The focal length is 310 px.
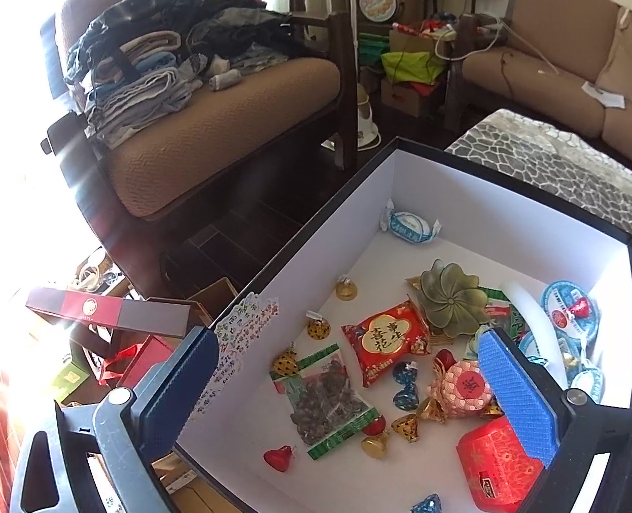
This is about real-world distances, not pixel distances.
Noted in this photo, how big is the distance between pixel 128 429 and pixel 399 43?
160.9cm

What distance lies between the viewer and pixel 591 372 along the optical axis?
16.5 cm

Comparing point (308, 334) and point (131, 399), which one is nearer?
point (131, 399)

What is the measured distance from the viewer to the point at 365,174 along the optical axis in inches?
10.85

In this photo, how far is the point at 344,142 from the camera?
1.03 metres

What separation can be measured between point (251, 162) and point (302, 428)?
0.65 meters

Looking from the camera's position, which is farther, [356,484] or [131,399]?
[356,484]

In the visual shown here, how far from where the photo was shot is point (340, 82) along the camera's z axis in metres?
0.86

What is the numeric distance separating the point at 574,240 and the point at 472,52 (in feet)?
3.71

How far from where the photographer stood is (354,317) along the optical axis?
11.97 inches

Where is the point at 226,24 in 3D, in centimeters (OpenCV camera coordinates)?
(-26.0, -61.9, 65.0)

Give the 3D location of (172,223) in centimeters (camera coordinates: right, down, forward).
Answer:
(-32.7, -7.1, 65.3)

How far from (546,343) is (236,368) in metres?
0.25

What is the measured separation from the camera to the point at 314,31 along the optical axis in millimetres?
912

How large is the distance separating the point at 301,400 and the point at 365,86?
1594 mm

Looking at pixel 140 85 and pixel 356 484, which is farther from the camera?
pixel 140 85

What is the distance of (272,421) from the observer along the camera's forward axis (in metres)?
0.24

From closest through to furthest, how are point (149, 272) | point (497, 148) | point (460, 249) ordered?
1. point (460, 249)
2. point (497, 148)
3. point (149, 272)

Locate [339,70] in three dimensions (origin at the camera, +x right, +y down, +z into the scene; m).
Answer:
(0.059, -0.565, 0.830)

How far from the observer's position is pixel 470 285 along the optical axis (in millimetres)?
296

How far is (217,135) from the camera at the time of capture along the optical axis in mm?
623

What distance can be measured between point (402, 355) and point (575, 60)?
164.9 centimetres

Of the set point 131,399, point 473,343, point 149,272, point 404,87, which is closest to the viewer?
point 131,399
